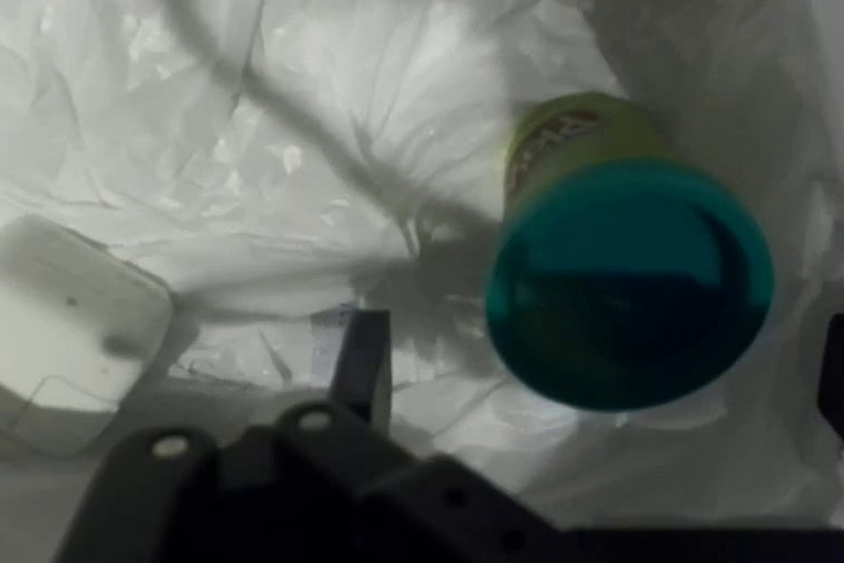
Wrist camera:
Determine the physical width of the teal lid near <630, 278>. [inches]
Something like 2.0 inches.
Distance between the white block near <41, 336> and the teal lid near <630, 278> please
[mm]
About 133 millimeters apart.
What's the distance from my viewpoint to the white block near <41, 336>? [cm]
Its depth is about 18.5 centimeters.
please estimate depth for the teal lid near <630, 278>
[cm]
Its depth is about 14.8 centimeters.
